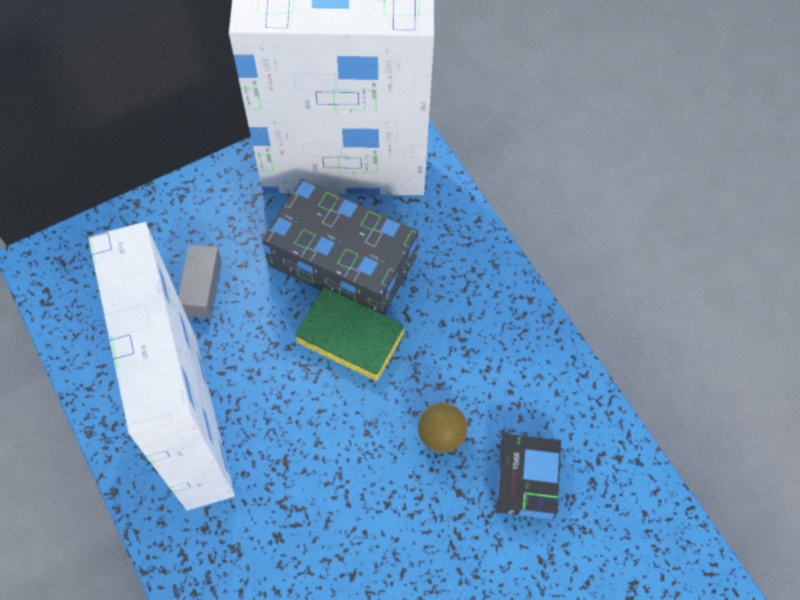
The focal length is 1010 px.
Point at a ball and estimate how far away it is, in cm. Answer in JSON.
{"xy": [442, 427], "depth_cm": 111.0}
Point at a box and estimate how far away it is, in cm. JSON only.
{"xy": [159, 367], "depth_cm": 89.4}
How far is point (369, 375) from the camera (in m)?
1.185
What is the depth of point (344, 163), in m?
1.236
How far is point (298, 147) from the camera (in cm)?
120.6
